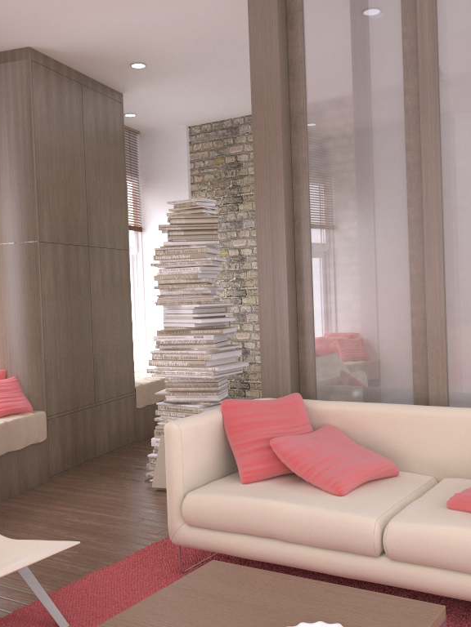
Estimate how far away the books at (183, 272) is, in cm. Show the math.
Endpoints: (156, 272), (217, 274)
Physical size ≈ 45.3 cm
Size in pixels = √((217 − 156)² + (274 − 272)²) = 61 px
Focal length ≈ 730 px
Distance from the camera = focal length × physical size ÷ size in pixels = 730 × 45.3 ÷ 61 = 542.1 cm
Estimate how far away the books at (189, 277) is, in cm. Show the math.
Endpoints: (154, 276), (217, 277)
Physical size ≈ 46.8 cm
Size in pixels = √((217 − 154)² + (277 − 276)²) = 63 px
Distance from the camera = focal length × physical size ÷ size in pixels = 730 × 46.8 ÷ 63 = 542.3 cm
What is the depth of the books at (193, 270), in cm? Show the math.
Endpoints: (158, 270), (221, 269)
Physical size ≈ 47.3 cm
Size in pixels = √((221 − 158)² + (270 − 269)²) = 63 px
Distance from the camera = focal length × physical size ÷ size in pixels = 730 × 47.3 ÷ 63 = 548.1 cm
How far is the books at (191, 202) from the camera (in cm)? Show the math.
Endpoints: (166, 202), (216, 203)
Physical size ≈ 37.0 cm
Size in pixels = √((216 − 166)² + (203 − 202)²) = 50 px
Distance from the camera = focal length × physical size ÷ size in pixels = 730 × 37.0 ÷ 50 = 540.2 cm
